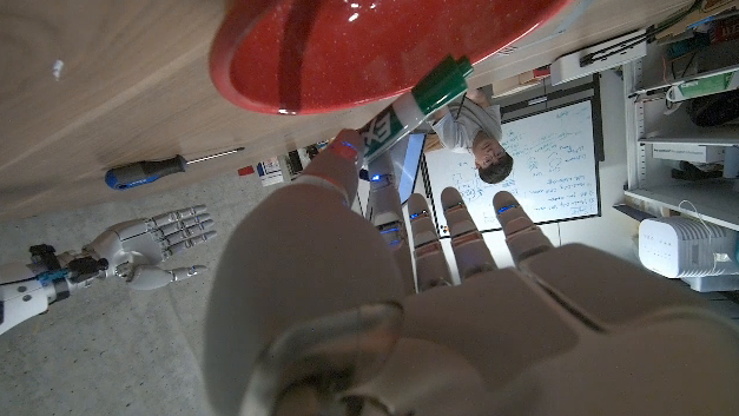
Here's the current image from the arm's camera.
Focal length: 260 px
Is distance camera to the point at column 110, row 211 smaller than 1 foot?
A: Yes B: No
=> B
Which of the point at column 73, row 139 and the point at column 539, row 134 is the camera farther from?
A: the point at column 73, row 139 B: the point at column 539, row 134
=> B
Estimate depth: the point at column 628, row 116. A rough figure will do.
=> 6 feet.
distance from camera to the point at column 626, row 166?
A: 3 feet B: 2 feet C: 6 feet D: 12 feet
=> C
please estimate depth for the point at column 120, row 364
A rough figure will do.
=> 3 feet.
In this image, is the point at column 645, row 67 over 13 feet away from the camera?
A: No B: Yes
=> A
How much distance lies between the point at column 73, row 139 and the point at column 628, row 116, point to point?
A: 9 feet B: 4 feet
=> A
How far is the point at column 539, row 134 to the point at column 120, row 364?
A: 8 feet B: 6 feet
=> A
